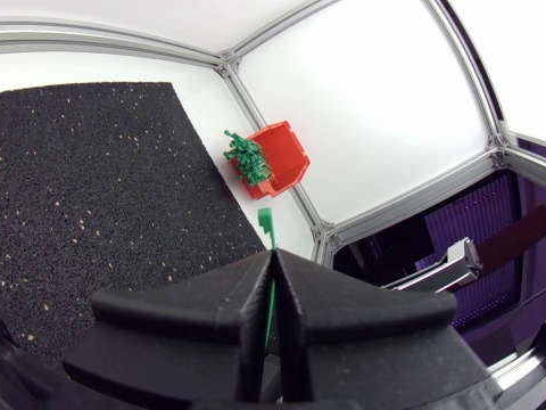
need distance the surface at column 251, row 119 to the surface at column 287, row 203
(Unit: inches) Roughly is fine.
12 inches
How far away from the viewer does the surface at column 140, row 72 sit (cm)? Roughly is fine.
41 centimetres
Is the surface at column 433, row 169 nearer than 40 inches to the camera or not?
Yes
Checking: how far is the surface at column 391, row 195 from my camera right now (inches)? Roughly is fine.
33 inches
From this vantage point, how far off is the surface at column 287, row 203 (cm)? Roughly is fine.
81 centimetres
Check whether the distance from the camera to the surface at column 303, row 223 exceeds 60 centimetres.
Yes
